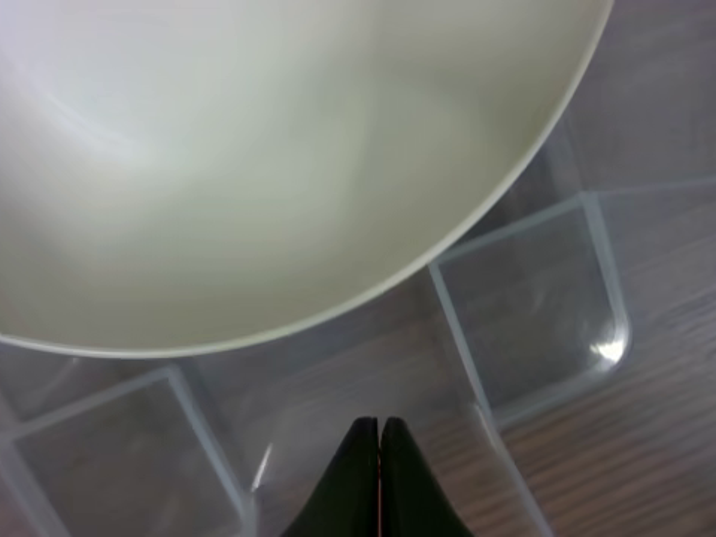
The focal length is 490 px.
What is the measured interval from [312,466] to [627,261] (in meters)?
0.156

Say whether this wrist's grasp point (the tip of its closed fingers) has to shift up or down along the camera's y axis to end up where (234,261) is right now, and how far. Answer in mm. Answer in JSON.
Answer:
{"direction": "up", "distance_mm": 36}

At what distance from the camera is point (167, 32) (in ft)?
0.517

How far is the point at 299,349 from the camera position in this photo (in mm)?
191

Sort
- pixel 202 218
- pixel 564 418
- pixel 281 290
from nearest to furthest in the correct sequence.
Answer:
pixel 281 290 → pixel 202 218 → pixel 564 418

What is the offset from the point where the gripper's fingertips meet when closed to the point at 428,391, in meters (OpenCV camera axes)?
(0.025, 0.017, 0.103)

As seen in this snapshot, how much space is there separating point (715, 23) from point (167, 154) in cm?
21.2

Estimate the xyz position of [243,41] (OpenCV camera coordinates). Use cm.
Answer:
(-3.7, -7.4, 16.0)

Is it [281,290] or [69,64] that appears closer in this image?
[281,290]

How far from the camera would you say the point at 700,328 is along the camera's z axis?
0.667ft

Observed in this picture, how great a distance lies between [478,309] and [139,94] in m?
0.143

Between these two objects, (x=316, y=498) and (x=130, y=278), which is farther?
(x=130, y=278)

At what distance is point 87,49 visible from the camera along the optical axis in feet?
0.511

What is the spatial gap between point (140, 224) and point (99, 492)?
11.7 cm

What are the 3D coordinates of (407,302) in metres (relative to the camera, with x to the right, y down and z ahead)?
(0.020, 0.013, 0.190)

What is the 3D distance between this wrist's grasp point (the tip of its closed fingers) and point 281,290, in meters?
0.050

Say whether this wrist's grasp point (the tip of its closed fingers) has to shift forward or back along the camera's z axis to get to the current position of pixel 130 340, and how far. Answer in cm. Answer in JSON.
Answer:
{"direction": "forward", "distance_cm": 2.4}

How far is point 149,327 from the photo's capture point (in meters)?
0.124

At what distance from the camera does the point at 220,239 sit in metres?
0.146

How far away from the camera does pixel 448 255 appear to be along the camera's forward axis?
18.8cm

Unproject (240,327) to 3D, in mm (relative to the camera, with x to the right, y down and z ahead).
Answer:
(-28, 14, 117)

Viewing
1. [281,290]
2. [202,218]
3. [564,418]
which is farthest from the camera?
[564,418]

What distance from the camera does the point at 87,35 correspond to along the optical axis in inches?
6.11

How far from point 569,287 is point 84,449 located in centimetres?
20.2

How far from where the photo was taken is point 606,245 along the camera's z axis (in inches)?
7.62

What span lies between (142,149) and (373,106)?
0.247ft

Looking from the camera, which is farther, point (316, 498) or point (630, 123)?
point (630, 123)
